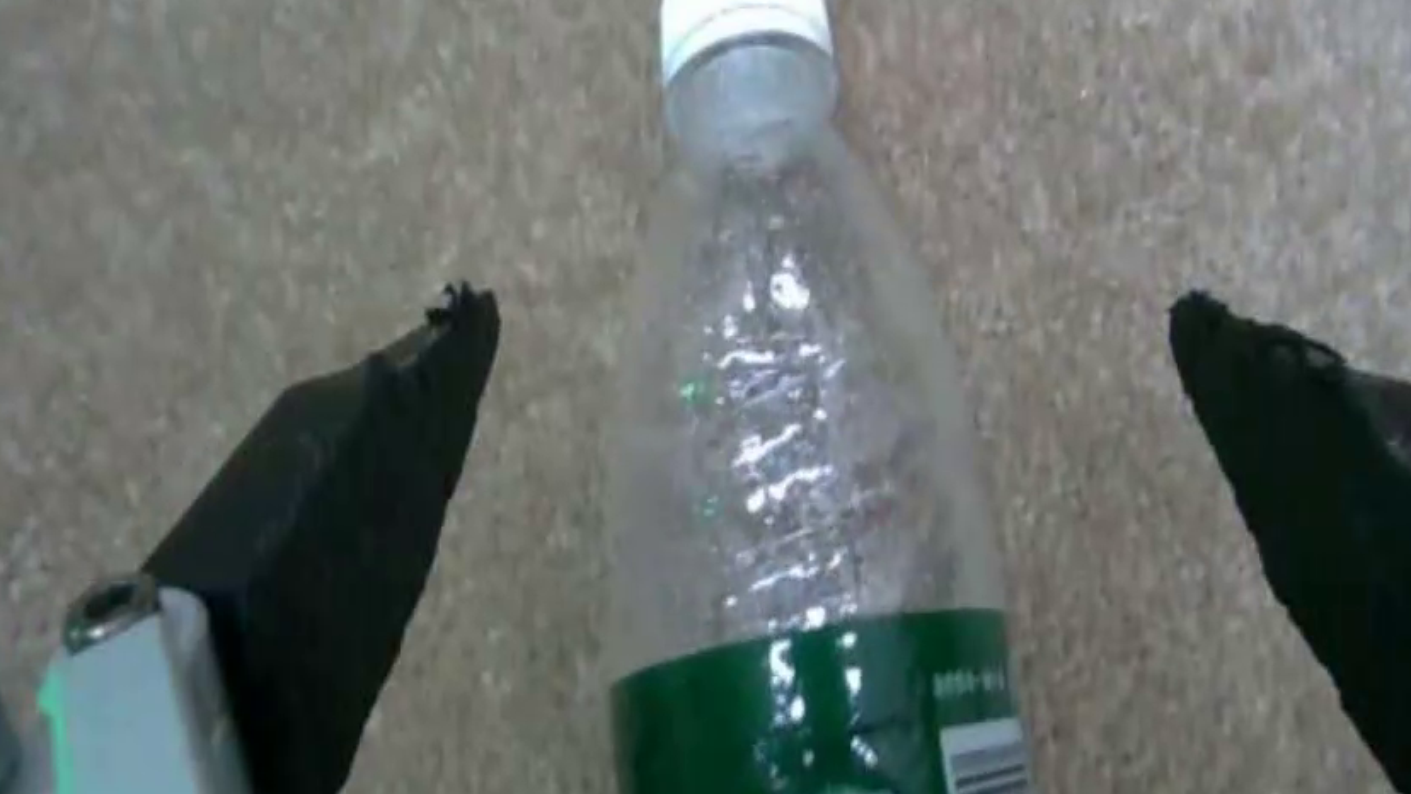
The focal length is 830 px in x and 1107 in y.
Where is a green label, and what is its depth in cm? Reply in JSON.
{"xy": [863, 742], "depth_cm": 9.6}
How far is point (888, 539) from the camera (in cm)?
10.8
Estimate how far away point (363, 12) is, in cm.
17.2
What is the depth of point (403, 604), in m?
0.096
